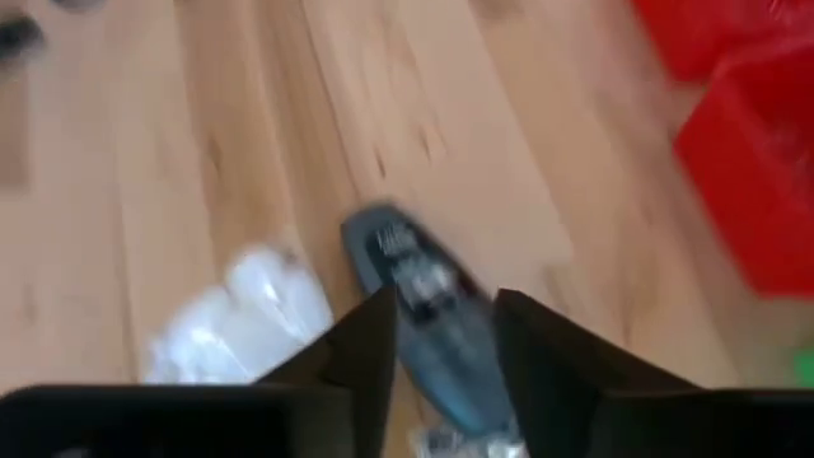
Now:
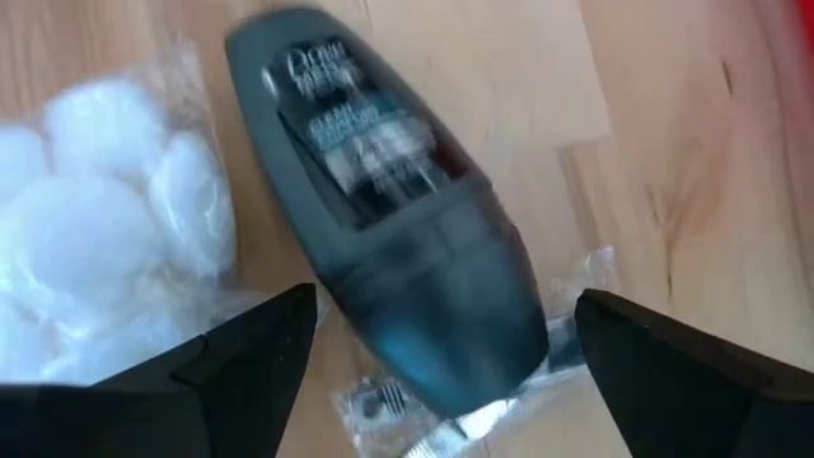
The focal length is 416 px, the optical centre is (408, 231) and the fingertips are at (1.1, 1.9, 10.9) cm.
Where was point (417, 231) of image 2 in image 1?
[449, 328]
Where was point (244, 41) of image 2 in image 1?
[353, 225]
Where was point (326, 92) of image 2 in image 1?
[399, 251]
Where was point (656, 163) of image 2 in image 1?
[606, 268]
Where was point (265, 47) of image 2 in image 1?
[365, 229]
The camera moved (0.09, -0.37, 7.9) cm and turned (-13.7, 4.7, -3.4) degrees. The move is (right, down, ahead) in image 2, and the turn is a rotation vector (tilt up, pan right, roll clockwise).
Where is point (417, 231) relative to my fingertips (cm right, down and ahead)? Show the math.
Match in image 1: (449, 328)
Lens distortion: small, but the point shifts too little to triangulate reliably
Depth by eye ≈ 8.5 cm
Right of the camera = (x - centre x) × depth / focal length = (417 - 408) × 8.5 / 416 = 0.2 cm
Down from the camera = (y - centre y) × depth / focal length = (231 - 231) × 8.5 / 416 = 0.0 cm
Offset = (right, down, depth) - fingertips = (0.2, 0.0, 8.5) - (1.1, 1.9, 10.9) = (-0.9, -1.9, -2.4) cm
If I closed now, would that point be between the fingertips? no
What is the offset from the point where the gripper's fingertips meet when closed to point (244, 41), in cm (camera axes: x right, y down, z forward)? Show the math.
Match in image 1: (353, 225)
Lens distortion: small
Without the rotation = (353, 225) rotated by (13.7, -4.7, 3.4) degrees = (319, 118)
Disparity in y = 118 - 41 = 77 px
Pixels from centre = 118 - 231 = -113 px
Depth = (focal length × move down - pixels from centre × move ahead) / disparity = (416 × (-0.37) - (-113) × 7.9) / 77 = (-153.92 - (-892.7)) / 77 = 738.78 / 77 = 9.6 cm
Right of the camera = (x - centre x) × depth / focal length = (244 - 408) × 9.6 / 416 = -3.8 cm
Down from the camera = (y - centre y) × depth / focal length = (41 - 231) × 9.6 / 416 = -4.4 cm
Offset = (right, down, depth) - fingertips = (-3.8, -4.4, 9.6) - (1.1, 1.9, 10.9) = (-4.9, -6.3, -1.3) cm
If I closed now, would that point be between the fingertips? no
